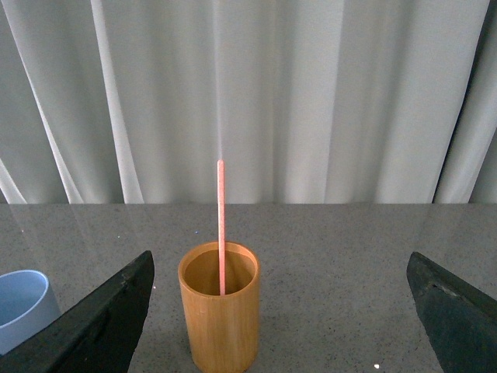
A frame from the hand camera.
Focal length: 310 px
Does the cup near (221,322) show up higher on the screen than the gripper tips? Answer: no
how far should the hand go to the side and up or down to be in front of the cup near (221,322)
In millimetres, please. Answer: 34 millimeters left, then 185 millimeters down
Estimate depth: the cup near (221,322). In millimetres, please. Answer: 293 millimeters
